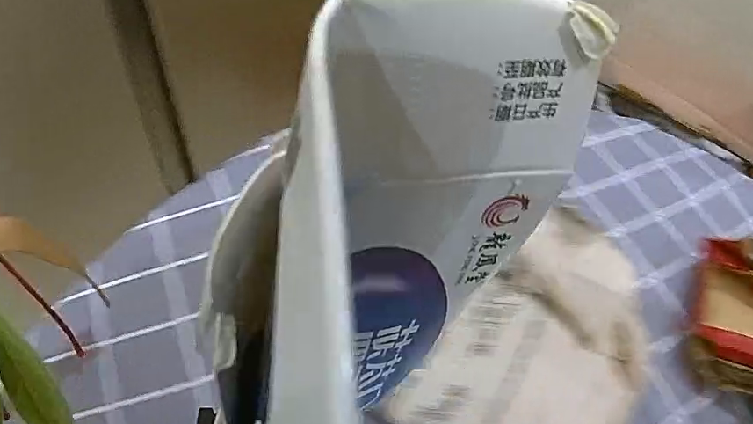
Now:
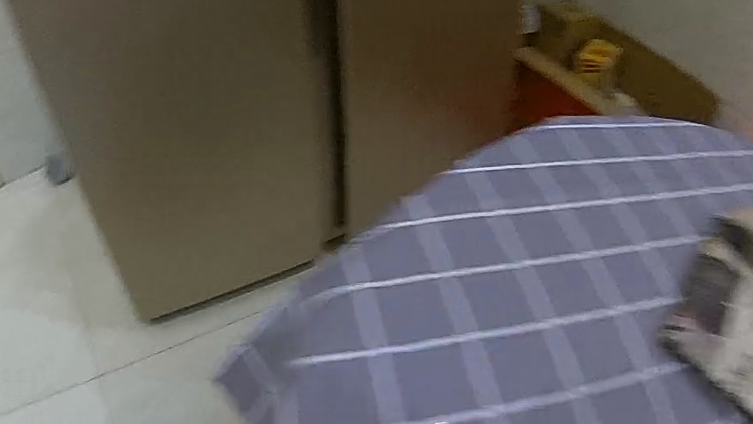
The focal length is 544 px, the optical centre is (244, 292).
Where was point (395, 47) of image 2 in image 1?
[223, 53]
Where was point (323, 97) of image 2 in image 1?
[159, 116]
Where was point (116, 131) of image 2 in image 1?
out of view
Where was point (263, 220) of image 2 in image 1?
hidden
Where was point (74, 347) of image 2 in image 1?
out of view
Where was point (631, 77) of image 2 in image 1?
hidden
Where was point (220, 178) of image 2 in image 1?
[71, 213]
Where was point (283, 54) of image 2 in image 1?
[106, 85]
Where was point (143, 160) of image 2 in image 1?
out of view
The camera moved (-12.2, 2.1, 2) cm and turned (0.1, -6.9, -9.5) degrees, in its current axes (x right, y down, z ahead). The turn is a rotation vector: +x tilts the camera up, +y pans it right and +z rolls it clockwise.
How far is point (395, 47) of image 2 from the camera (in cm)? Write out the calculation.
In image 1: (223, 53)
Lens distortion: too large to triangulate
Depth by eye ≈ 82.6 cm
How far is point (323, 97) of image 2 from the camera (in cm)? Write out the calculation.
In image 1: (159, 116)
Lens distortion: too large to triangulate
Depth by eye ≈ 87.6 cm
